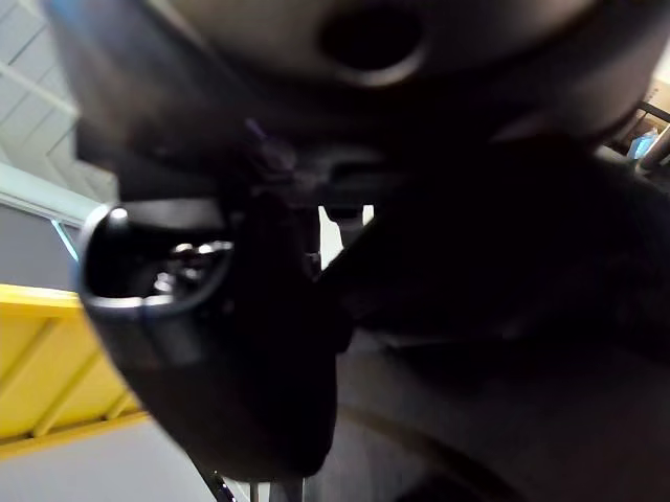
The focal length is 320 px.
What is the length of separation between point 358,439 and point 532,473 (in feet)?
0.127

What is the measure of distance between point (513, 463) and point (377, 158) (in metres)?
0.069

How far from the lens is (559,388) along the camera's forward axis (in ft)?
0.204

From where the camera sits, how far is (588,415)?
6.2 centimetres

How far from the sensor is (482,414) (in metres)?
0.072

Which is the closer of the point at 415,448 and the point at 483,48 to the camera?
the point at 483,48

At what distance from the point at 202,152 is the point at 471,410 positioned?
0.254 ft

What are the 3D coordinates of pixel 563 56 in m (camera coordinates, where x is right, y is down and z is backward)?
(0.032, -0.029, -0.045)

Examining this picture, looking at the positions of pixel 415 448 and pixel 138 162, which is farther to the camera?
pixel 415 448

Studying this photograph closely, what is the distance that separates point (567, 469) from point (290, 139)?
0.083 metres

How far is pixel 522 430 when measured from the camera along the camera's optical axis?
0.070m

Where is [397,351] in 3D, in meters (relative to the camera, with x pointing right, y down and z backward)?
(0.013, 0.022, -0.072)

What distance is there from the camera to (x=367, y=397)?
8.0cm

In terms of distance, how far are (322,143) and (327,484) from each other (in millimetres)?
81

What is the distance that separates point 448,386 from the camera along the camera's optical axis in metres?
0.075

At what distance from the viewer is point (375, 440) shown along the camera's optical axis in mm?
80

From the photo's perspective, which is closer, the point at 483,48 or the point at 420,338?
the point at 483,48

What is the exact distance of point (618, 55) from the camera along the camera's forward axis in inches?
1.92

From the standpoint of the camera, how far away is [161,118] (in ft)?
0.156

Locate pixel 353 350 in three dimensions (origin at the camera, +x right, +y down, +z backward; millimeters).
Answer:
(3, 21, -70)
